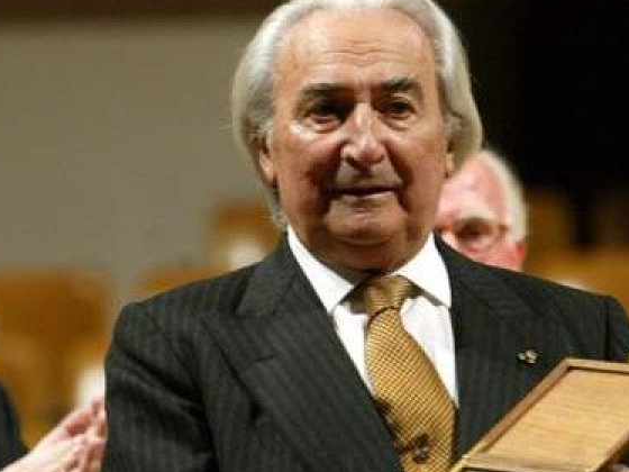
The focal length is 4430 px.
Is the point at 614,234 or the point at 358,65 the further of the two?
the point at 614,234

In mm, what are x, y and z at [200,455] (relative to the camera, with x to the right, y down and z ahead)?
(-105, 202, 4069)

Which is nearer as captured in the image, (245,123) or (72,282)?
(245,123)

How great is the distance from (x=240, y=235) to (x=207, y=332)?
9.76 metres

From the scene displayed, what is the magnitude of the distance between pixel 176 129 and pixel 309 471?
36.3 ft

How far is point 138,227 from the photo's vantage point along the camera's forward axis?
49.5 ft

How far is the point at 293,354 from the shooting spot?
4.18m

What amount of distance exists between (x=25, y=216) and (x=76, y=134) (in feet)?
1.12

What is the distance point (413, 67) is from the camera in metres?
4.16

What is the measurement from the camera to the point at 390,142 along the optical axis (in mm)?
4097

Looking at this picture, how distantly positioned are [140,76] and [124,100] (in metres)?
0.10

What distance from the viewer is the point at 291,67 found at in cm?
418

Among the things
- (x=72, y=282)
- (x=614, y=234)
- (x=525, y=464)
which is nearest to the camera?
(x=525, y=464)

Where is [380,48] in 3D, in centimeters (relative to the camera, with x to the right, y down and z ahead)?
(6, -18, 414)

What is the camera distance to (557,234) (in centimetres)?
1484

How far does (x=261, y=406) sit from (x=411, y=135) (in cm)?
29

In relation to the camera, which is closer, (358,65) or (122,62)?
(358,65)

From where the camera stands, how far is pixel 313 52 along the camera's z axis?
13.6 feet

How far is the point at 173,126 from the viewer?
595 inches

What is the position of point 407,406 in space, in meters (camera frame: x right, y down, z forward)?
(0.09, 0.16, 4.14)

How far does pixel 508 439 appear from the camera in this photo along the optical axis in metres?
3.85

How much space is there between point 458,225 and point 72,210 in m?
9.16

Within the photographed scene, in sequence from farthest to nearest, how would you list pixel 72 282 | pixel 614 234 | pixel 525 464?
pixel 614 234
pixel 72 282
pixel 525 464
